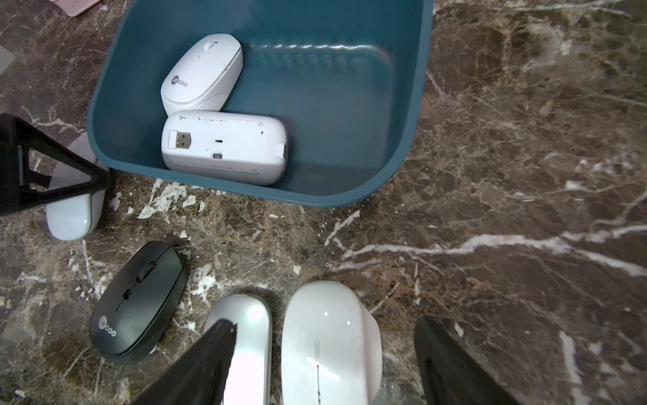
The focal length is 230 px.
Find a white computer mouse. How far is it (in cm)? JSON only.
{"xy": [331, 346], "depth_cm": 14.2}
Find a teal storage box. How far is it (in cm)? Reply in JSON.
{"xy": [335, 56], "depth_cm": 21.2}
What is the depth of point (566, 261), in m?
0.148
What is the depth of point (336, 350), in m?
0.141
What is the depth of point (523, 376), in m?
0.142
